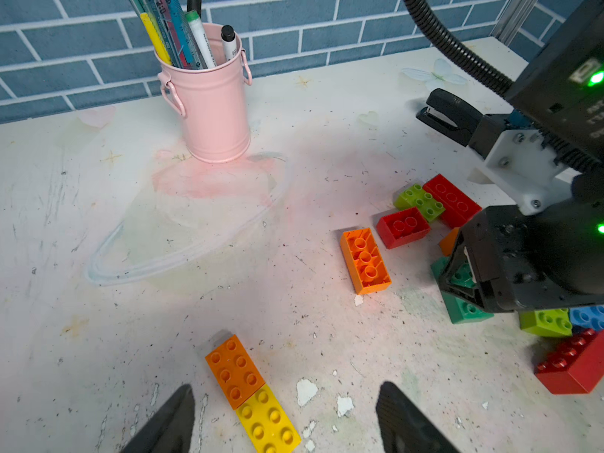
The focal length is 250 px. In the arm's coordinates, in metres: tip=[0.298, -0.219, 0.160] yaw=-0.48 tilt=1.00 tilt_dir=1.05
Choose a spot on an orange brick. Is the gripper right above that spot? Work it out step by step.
Orange brick: at (233, 369)
Where the gripper would land: (276, 394)
Error right in the picture ≈ -0.038 m
Error up in the picture ≈ 0.019 m
Picture right, in the arm's axes = (cos(yaw), sin(yaw)) = (cos(-0.48), sin(-0.48)) = (0.887, -0.462)
Picture up, in the arm's axes = (-sin(yaw), cos(yaw)) = (0.462, 0.887)
Move = error right × picture right + error up × picture up = -0.038 × (0.887, -0.462) + 0.019 × (0.462, 0.887) = (-0.025, 0.034) m
Goal = tip + move = (0.298, -0.219) + (-0.025, 0.034) = (0.273, -0.185) m
Distance to move = √((-0.025)² + 0.034²) = 0.042 m
Lined up (within 0.02 m)? 0.042 ≥ 0.02, so no
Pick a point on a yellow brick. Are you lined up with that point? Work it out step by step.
Yellow brick: at (269, 424)
Where the gripper would land: (276, 394)
Error right in the picture ≈ -0.006 m
Error up in the picture ≈ -0.019 m
Picture right, in the arm's axes = (cos(yaw), sin(yaw)) = (cos(-0.48), sin(-0.48)) = (0.887, -0.462)
Picture up, in the arm's axes = (-sin(yaw), cos(yaw)) = (0.462, 0.887)
Move = error right × picture right + error up × picture up = -0.006 × (0.887, -0.462) + (-0.019) × (0.462, 0.887) = (-0.014, -0.014) m
Goal = tip + move = (0.298, -0.219) + (-0.014, -0.014) = (0.284, -0.233) m
Distance to move = √((-0.014)² + (-0.014)²) = 0.01980 m
Lined up (within 0.02 m)? 0.01980 < 0.02, so yes
